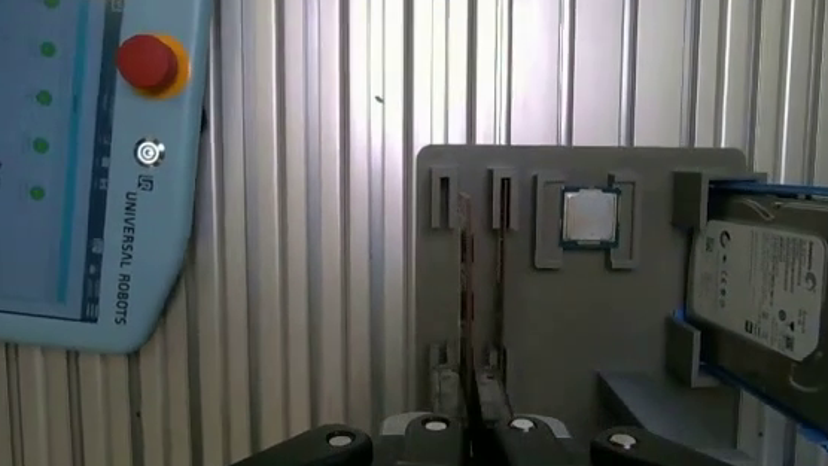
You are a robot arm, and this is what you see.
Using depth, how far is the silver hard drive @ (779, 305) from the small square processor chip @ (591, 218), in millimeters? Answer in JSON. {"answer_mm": 111}
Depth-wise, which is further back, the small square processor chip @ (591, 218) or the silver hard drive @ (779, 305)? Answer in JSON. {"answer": "small square processor chip"}
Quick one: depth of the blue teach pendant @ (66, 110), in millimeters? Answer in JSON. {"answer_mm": 336}
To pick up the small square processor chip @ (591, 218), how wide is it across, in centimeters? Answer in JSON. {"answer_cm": 3.4}
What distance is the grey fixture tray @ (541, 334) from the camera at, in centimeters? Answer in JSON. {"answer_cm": 37.1}
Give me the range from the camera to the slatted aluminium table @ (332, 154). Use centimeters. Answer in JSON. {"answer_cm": 36.9}
